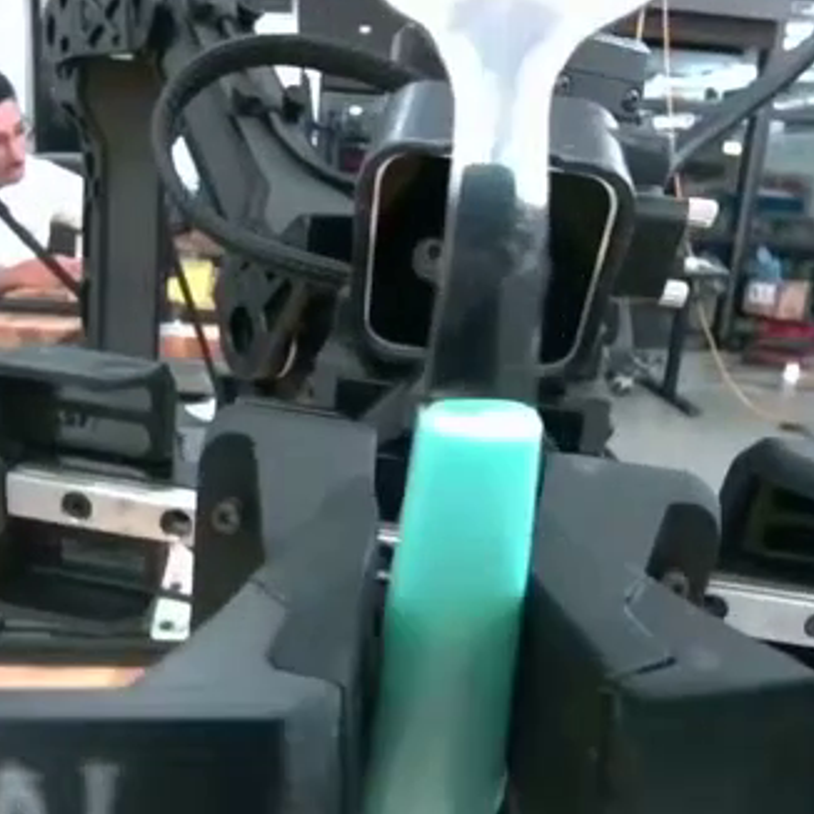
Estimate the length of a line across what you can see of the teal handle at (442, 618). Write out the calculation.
Actual span ≈ 1.3 cm
Endpoints: (386, 612), (518, 627)
Apparent span = √((518 - 386)² + (627 - 612)²) = 133 px
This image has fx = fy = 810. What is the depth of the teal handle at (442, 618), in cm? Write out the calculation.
Depth = focal length × actual span / apparent span = 810 × 1.3 / 133 = 7.9 cm
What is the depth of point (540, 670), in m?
0.077
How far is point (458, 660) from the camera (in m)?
0.078
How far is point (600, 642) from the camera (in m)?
0.065
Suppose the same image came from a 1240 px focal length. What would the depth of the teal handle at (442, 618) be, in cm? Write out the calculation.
Depth = focal length × actual span / apparent span = 1240 × 1.3 / 133 = 12.1 cm
